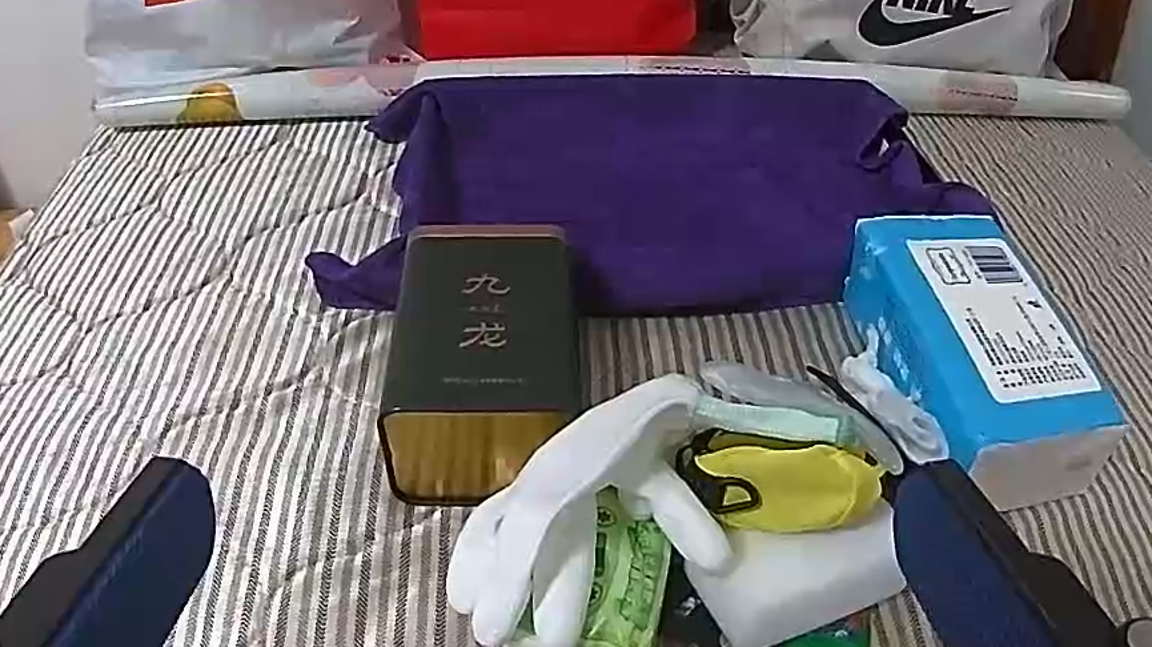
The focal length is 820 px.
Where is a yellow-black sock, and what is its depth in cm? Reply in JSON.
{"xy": [785, 481], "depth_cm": 27.1}
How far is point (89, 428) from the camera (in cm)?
35.7
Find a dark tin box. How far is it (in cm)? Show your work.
Position in the image: (485, 361)
Opposite edges: (385, 366), (585, 366)
Span in the image = 585 − 385 = 200 px
Actual span ≈ 7.9 cm
Distance = focal length × actual span / span in the image = 820 × 7.9 / 200 = 32.4 cm
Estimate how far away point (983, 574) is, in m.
0.080
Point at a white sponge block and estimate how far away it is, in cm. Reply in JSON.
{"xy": [805, 587], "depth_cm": 26.2}
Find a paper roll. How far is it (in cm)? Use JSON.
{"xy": [1011, 97], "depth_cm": 61.3}
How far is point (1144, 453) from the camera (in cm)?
34.3
